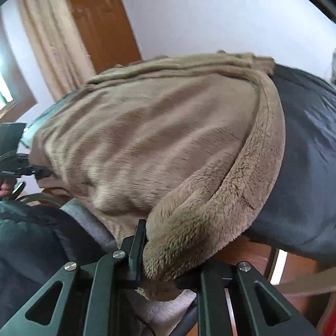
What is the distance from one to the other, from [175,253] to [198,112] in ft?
0.427

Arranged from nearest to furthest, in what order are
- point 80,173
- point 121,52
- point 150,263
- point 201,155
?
point 150,263 < point 201,155 < point 80,173 < point 121,52

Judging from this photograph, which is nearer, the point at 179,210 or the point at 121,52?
the point at 179,210

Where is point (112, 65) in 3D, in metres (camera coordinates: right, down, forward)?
(-0.521, -1.029, 1.268)

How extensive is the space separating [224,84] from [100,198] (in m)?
0.208

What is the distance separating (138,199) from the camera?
12.1cm

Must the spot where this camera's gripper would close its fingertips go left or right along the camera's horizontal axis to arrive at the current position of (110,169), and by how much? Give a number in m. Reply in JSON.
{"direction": "left", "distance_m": 0.045}

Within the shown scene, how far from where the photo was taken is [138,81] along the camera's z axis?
28.3cm

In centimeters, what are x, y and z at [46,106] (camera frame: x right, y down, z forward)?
(-90.5, -49.8, 88.6)

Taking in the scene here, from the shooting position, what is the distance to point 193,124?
5.57 inches

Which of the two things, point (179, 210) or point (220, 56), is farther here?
point (220, 56)

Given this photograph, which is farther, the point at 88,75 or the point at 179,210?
the point at 88,75

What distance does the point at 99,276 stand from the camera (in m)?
0.052

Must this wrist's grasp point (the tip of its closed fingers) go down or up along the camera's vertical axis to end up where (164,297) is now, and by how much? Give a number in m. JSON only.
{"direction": "down", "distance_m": 0.025}

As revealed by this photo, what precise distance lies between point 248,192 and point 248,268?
0.041m

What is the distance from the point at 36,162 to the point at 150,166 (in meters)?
0.274

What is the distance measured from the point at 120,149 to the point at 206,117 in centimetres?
8.8

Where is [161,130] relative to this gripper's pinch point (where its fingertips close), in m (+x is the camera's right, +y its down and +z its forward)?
(0.002, -0.081, 0.018)

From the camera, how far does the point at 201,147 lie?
0.118 metres

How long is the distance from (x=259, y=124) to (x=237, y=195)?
0.222 ft

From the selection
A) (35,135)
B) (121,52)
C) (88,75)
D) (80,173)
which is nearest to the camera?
(80,173)

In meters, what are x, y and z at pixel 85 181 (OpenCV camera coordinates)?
(-0.092, 0.014, 0.162)

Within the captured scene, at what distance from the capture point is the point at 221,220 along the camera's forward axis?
0.239 ft

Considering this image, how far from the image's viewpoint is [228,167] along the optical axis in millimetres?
96

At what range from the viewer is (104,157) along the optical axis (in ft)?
0.493

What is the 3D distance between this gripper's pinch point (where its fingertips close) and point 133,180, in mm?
42

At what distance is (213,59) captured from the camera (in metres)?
0.236
